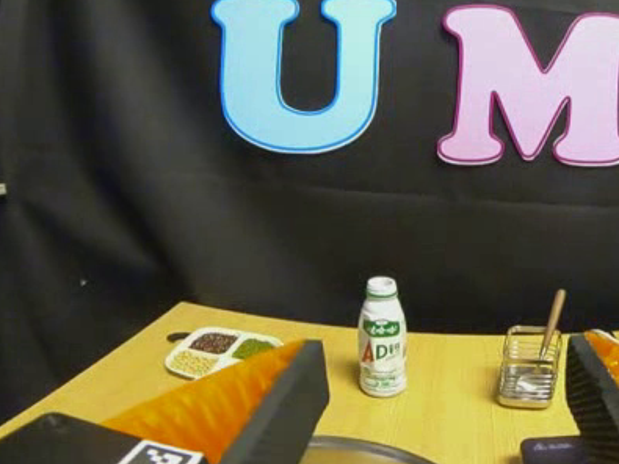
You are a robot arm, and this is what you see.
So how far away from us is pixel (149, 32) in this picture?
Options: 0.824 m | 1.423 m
0.824 m
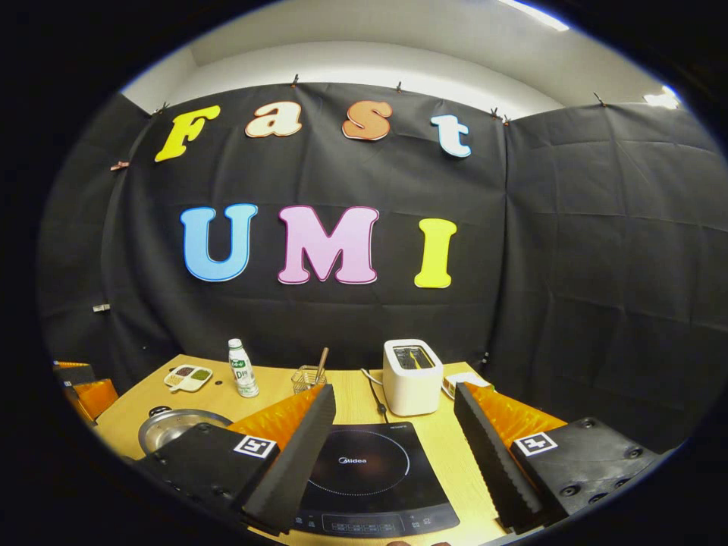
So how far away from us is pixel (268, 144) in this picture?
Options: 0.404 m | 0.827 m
0.827 m
